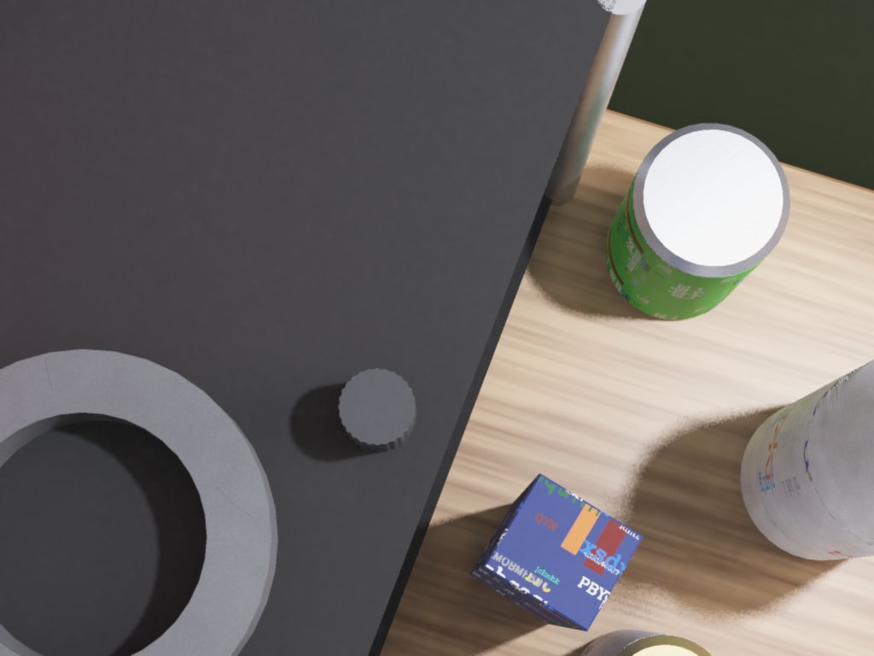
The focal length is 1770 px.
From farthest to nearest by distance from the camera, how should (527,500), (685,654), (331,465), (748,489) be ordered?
(748,489) → (685,654) → (527,500) → (331,465)

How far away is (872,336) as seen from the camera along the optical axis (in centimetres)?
85.3

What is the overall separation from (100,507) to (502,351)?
329 millimetres

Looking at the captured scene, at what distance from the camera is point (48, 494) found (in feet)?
1.822

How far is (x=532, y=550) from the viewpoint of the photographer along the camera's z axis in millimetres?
638

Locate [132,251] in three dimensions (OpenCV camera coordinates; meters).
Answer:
(-0.097, -0.024, 0.567)

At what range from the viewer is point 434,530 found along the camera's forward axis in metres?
0.838

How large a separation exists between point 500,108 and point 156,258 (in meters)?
0.121

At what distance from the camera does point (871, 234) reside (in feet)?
2.823

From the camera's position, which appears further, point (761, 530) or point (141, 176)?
point (761, 530)

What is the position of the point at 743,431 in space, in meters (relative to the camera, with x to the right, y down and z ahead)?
(0.146, 0.049, 0.846)

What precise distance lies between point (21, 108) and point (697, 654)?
0.334m

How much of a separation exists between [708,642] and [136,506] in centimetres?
36.5

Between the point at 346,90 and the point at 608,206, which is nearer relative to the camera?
the point at 346,90

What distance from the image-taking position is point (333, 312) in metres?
0.565

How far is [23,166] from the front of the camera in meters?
0.571

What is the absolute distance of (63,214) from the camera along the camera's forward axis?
0.569 metres
